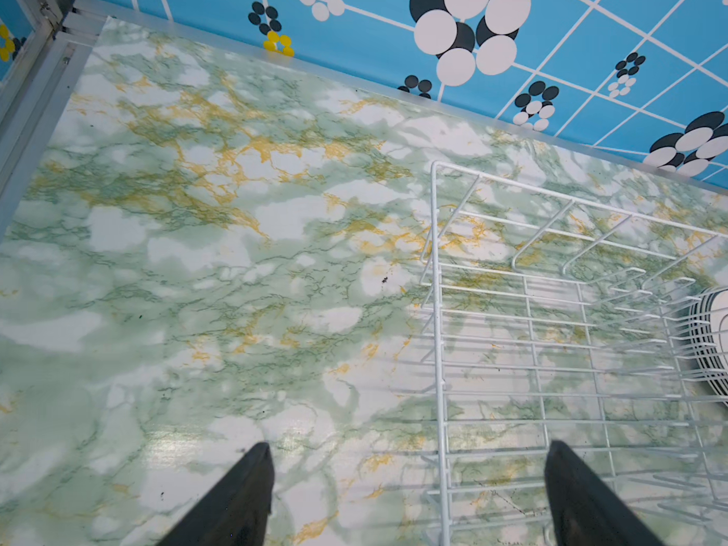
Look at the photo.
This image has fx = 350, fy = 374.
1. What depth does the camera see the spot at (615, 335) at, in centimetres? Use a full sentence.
The z-distance from the camera to the spot at (615, 335) is 43.1 centimetres.
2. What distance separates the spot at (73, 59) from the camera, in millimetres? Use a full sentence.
Seen from the camera, the spot at (73, 59) lies at a depth of 393 millimetres.
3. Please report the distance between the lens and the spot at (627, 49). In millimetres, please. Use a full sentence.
Seen from the camera, the spot at (627, 49) lies at a depth of 427 millimetres.
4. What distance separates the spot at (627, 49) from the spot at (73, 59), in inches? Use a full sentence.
Taking depth into account, the spot at (627, 49) and the spot at (73, 59) are 26.2 inches apart.
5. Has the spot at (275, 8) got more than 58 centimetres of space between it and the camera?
Nope
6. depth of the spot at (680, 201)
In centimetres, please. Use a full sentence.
The distance from the camera to the spot at (680, 201) is 56.4 centimetres.
